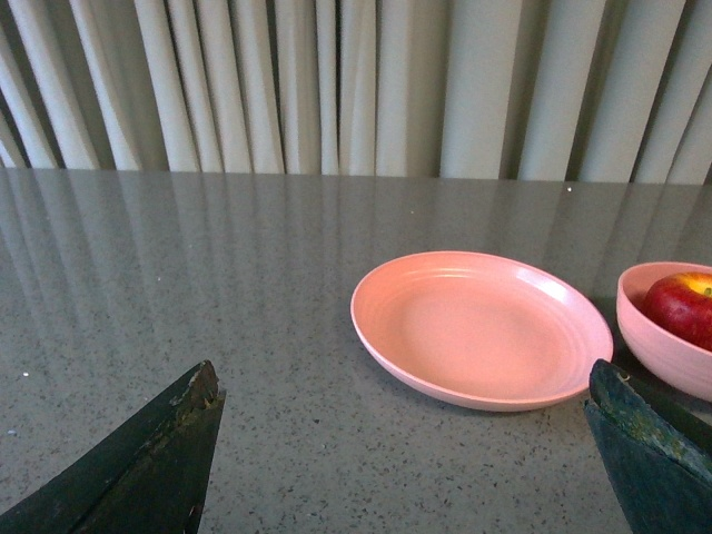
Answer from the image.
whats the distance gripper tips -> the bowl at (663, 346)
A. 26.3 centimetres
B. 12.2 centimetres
A
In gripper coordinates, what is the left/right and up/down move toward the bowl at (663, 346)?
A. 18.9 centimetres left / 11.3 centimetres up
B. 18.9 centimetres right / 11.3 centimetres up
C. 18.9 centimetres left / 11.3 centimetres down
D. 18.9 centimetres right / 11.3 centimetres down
D
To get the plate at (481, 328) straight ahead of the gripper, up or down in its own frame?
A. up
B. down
B
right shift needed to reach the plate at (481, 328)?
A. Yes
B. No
A
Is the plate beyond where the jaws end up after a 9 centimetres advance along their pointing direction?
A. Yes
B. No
A
